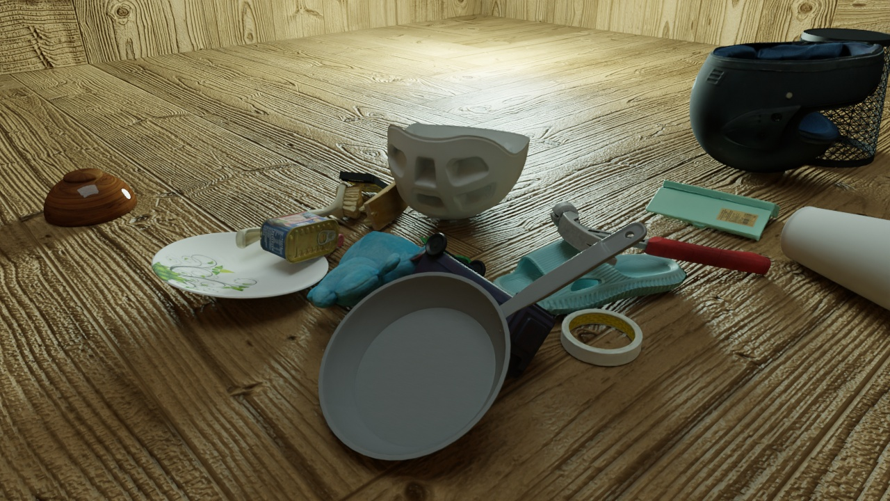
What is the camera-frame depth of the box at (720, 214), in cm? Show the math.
Edges: (654, 195), (768, 222)
Real span across the line of sight ≈ 19.8 cm
Span in pixels = √((768 − 654)² + (222 − 195)²) = 117 px
Focal length ≈ 640 px
Depth = focal length × real span / span in pixels = 640 × 19.8 / 117 = 108.3 cm
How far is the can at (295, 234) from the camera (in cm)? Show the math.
Edges: (260, 245), (339, 230)
Real span across the line of sight ≈ 11.5 cm
Span in pixels = √((339 − 260)² + (245 − 230)²) = 80 px
Depth = focal length × real span / span in pixels = 640 × 11.5 / 80 = 92.0 cm
